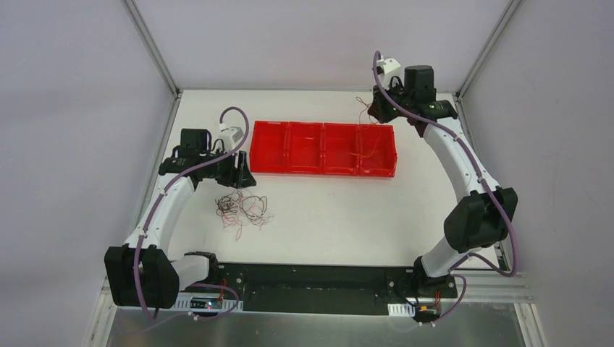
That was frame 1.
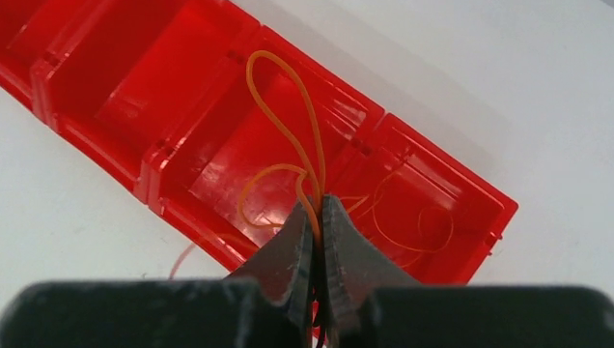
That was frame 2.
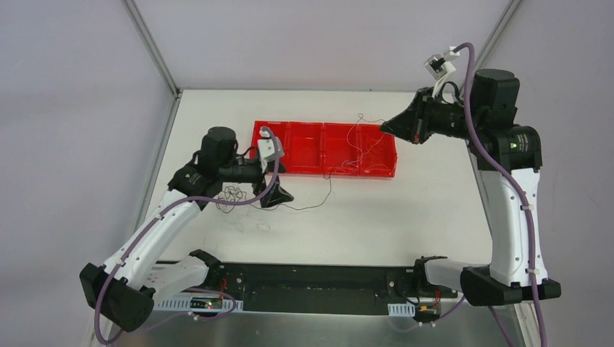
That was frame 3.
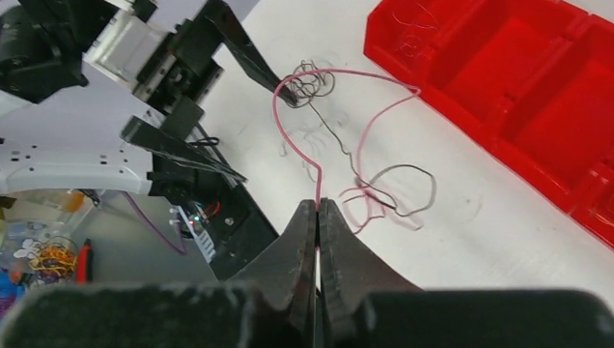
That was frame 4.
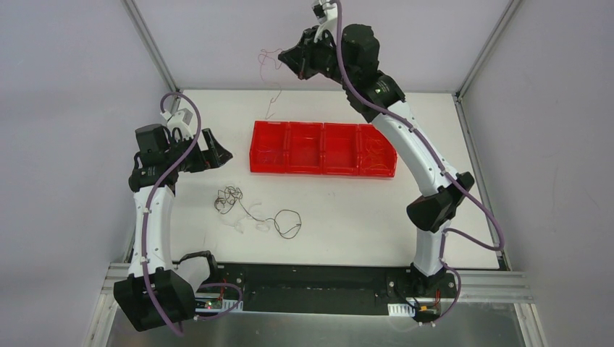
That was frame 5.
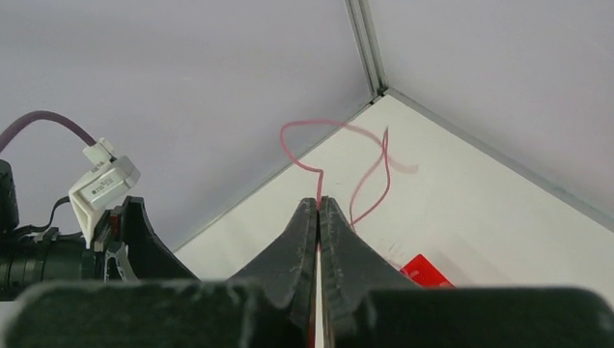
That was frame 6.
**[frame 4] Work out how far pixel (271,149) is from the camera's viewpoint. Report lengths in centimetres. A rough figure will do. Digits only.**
72

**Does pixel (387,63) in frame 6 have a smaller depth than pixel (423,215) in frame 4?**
no

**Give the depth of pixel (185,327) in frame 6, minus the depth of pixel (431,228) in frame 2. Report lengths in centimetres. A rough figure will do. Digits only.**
-34

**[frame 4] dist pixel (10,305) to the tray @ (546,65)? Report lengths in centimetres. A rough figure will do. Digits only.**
132

